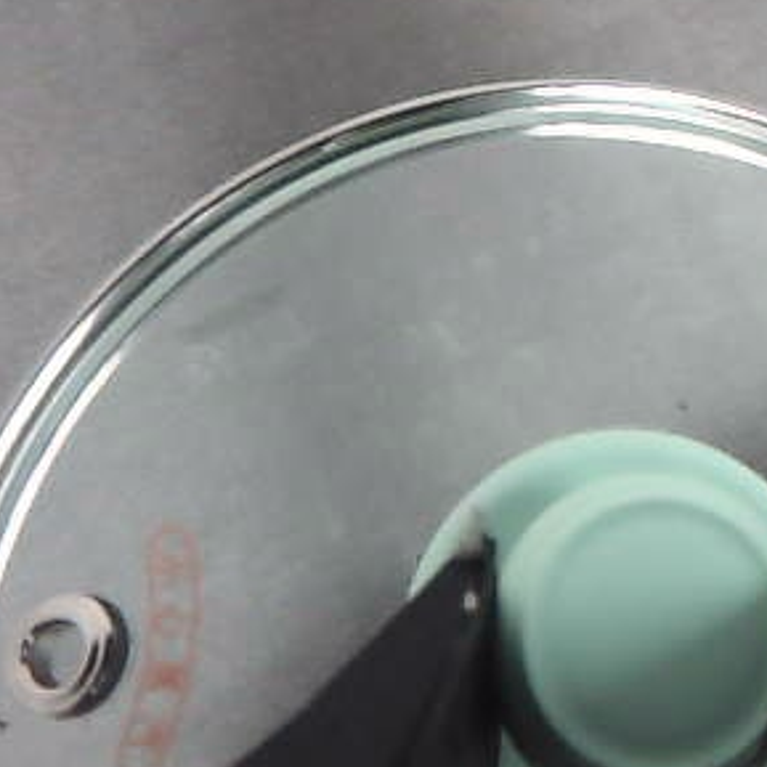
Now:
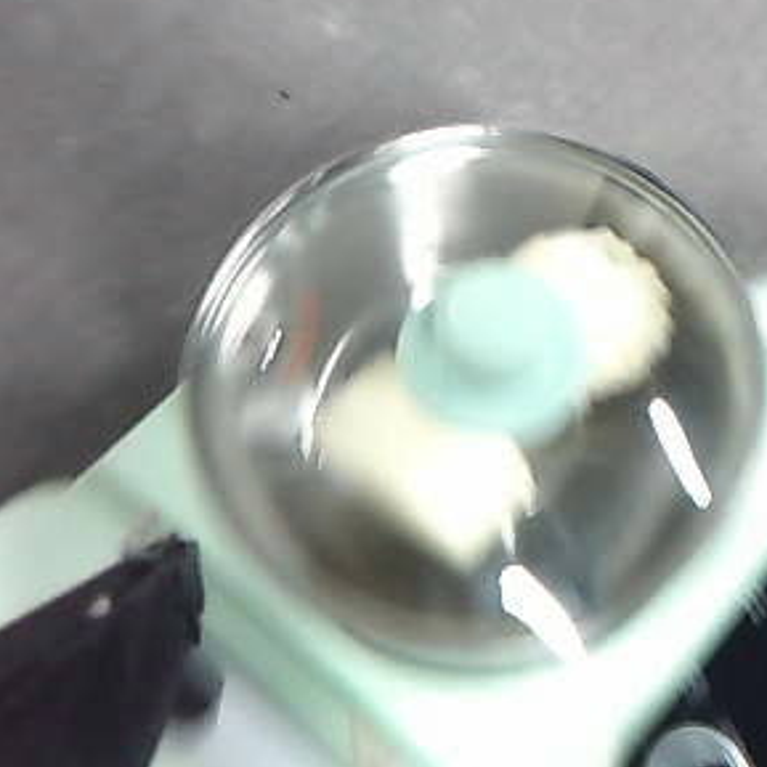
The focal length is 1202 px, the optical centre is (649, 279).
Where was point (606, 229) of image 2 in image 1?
out of view
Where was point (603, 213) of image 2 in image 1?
out of view
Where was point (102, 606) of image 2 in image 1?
on the gripper
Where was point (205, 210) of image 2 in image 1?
out of view
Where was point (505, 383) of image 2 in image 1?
out of view
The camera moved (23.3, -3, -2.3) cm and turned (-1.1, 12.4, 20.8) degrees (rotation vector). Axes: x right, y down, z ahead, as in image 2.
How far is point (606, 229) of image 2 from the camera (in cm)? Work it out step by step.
Match in image 1: out of view, so can't triangulate
Depth by eye ≈ 35.5 cm
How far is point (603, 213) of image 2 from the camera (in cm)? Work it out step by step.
Match in image 1: out of view, so can't triangulate
Depth by eye ≈ 35.5 cm
